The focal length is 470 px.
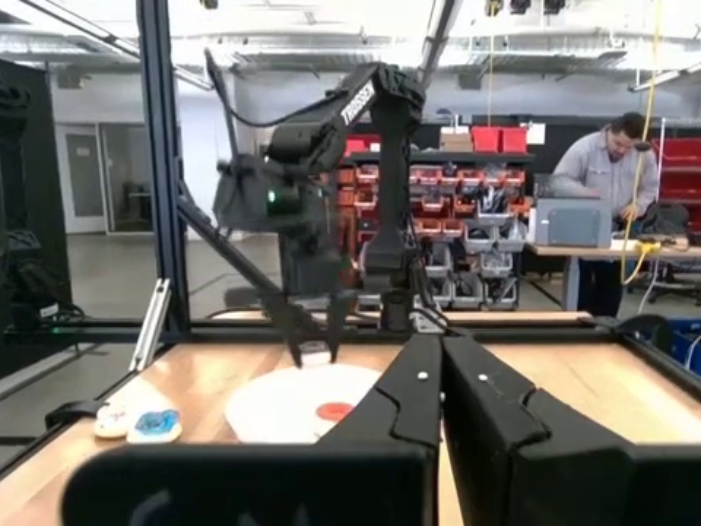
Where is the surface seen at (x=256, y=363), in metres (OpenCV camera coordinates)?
(-0.138, 0.149, 0.712)

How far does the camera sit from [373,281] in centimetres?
75.6

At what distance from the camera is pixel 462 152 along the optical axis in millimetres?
2218

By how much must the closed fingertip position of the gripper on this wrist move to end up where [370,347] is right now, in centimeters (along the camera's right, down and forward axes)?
(1.3, 11.6, 64.9)

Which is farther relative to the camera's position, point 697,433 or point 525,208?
point 525,208

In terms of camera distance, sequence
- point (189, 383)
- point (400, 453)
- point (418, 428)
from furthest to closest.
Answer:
point (189, 383) → point (418, 428) → point (400, 453)

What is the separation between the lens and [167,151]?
749mm

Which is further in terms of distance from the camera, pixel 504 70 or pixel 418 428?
pixel 504 70

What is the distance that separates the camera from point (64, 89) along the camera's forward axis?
195.55 inches

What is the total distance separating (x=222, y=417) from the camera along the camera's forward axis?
0.56 meters

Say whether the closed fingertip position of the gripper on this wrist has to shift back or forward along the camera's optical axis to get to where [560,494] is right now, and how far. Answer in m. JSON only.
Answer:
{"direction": "back", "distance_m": 0.063}

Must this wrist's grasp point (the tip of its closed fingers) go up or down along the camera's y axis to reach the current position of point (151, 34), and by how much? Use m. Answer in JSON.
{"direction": "up", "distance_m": 0.363}

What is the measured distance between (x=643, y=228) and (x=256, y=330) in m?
2.29

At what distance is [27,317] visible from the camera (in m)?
0.83

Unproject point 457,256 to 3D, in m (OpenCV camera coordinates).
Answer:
(0.535, -0.033, 2.296)

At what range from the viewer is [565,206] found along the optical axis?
6.771ft

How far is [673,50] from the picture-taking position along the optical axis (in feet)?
14.37

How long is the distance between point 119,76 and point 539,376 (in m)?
5.48

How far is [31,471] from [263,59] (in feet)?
16.70

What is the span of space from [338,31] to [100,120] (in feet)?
8.49

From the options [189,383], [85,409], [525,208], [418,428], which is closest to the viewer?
[418,428]

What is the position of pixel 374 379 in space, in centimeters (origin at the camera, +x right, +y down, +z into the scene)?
(3.2, 14.9, 60.3)

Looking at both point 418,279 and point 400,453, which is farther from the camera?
point 418,279

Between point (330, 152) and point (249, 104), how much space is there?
193.52 inches

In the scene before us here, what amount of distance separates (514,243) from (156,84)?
6.013 feet

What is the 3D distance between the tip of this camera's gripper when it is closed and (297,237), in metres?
0.41

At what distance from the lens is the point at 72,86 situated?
496.7 cm
